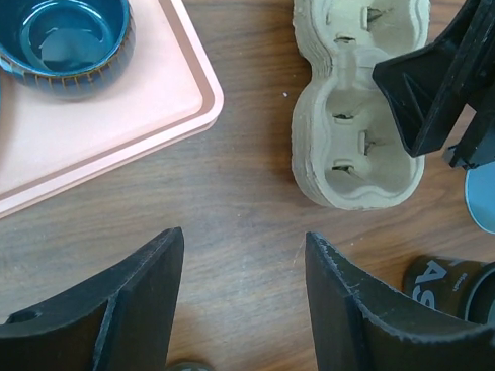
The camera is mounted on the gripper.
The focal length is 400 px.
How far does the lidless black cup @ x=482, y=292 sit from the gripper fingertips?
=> 25.6 centimeters.
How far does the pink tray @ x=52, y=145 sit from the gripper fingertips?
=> 19.6 centimeters.
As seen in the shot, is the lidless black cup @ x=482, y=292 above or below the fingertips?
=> Below.
